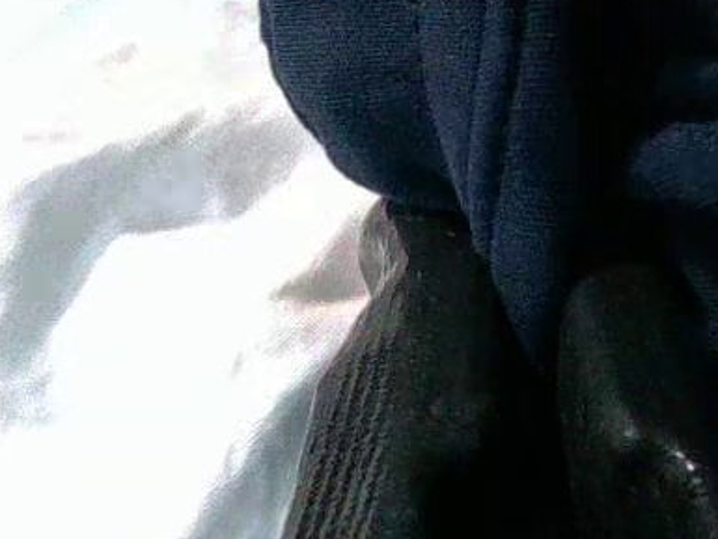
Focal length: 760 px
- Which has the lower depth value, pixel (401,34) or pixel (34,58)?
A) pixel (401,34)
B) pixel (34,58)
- A
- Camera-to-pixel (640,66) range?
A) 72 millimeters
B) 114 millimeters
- A
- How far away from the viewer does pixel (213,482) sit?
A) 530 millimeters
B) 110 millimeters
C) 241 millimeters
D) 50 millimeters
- B
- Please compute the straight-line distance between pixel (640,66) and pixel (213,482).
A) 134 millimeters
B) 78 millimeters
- B
